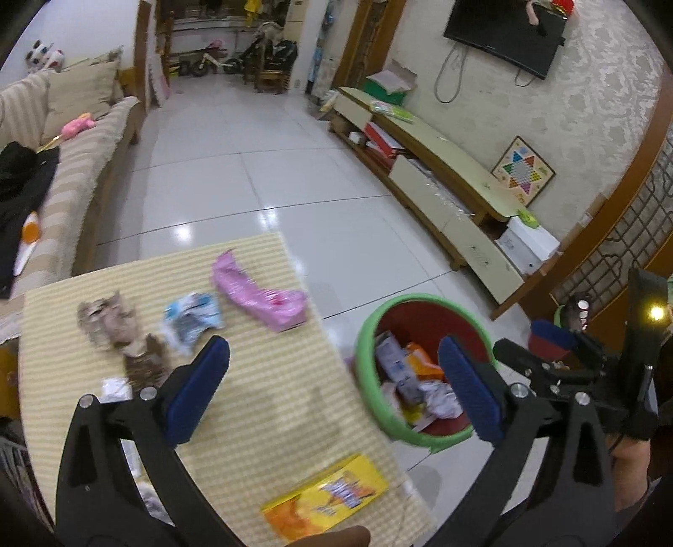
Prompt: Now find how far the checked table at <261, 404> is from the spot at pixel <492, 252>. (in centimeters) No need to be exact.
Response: Roughly 111 cm.

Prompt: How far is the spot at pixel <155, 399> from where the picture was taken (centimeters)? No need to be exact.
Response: Roughly 6 cm.

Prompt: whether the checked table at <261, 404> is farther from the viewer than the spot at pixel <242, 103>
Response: No.

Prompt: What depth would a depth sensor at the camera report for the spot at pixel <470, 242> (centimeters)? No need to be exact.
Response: Roughly 111 cm.

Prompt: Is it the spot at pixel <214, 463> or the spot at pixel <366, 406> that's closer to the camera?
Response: The spot at pixel <214, 463>.

